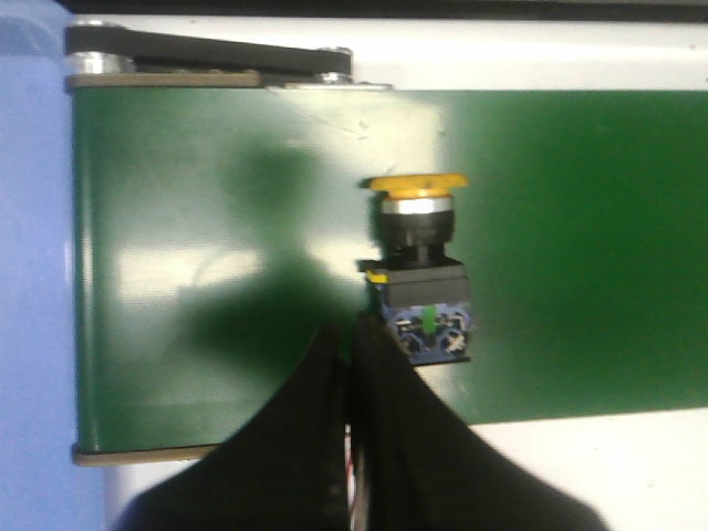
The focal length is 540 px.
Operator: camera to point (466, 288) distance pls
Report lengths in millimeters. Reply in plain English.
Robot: From where the picture was taken, point (466, 288) is about 224 mm away.
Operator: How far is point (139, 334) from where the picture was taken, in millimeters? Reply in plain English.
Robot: From the lens, point (139, 334) is about 226 mm away.
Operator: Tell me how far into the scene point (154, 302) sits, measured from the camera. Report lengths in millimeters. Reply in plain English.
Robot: From the viewpoint of this photo, point (154, 302) is 227 mm away.
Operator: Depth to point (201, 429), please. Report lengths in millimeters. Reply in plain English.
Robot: In camera coordinates, point (201, 429) has a depth of 230 mm.
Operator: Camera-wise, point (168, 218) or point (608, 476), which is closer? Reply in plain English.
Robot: For point (168, 218) versus point (608, 476), closer to the camera is point (168, 218).
